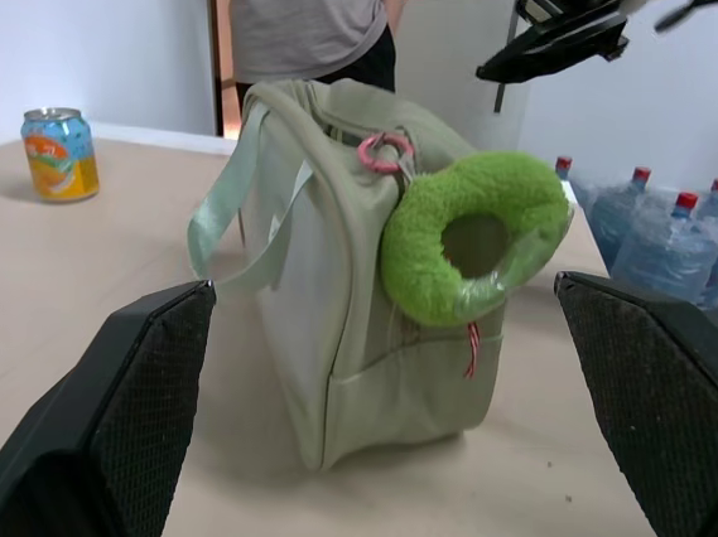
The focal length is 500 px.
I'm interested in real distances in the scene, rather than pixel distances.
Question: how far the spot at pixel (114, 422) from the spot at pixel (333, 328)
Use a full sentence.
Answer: The actual distance between the spot at pixel (114, 422) and the spot at pixel (333, 328) is close to 14.8cm.

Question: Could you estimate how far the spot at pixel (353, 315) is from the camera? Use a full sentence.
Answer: The estimated depth of the spot at pixel (353, 315) from the camera is 20.4cm.

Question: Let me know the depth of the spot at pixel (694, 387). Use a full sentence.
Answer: The camera sees the spot at pixel (694, 387) at a depth of 6.5cm.

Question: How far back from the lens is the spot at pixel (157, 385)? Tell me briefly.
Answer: The depth of the spot at pixel (157, 385) is 7.2cm.

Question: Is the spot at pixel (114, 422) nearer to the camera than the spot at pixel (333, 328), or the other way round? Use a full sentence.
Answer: Between the spot at pixel (333, 328) and the spot at pixel (114, 422), the one more in the foreground is the spot at pixel (114, 422).

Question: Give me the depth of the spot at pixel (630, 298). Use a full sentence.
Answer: The distance from the camera to the spot at pixel (630, 298) is 8.1cm.

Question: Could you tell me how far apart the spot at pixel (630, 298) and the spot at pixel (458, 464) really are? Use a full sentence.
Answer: The spot at pixel (630, 298) and the spot at pixel (458, 464) sit about 20.3cm from each other.

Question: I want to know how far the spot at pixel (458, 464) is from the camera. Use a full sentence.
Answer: Looking through the camera, the spot at pixel (458, 464) is about 26.0cm away.

